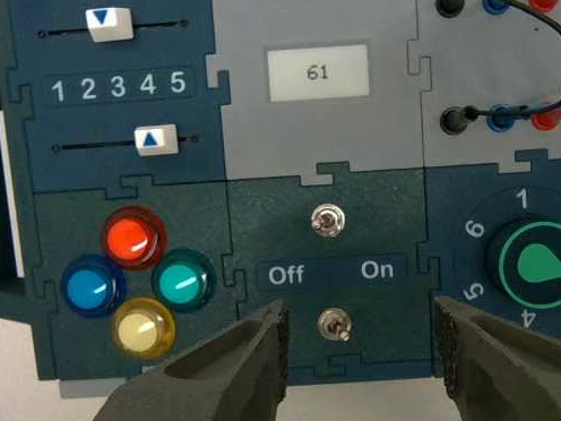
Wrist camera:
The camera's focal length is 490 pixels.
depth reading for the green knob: 22.8 cm
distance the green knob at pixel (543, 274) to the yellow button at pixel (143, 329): 19.7 cm
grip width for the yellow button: 3.0 cm
